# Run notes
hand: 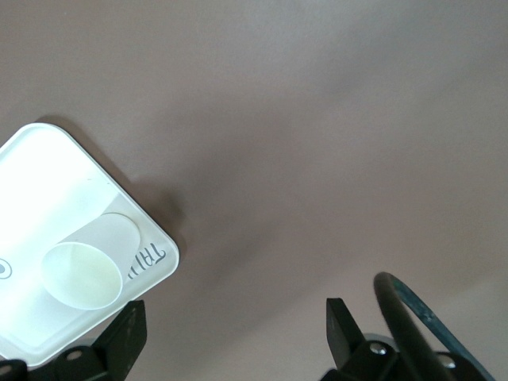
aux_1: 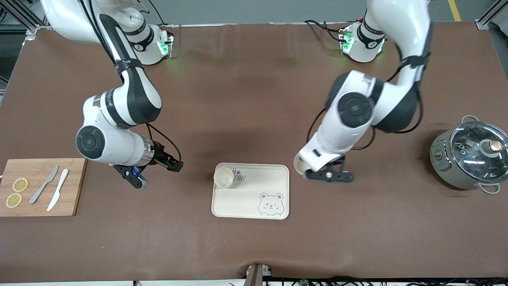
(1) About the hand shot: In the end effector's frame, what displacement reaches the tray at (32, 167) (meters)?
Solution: 0.228 left; 0.067 up; 0.175 forward
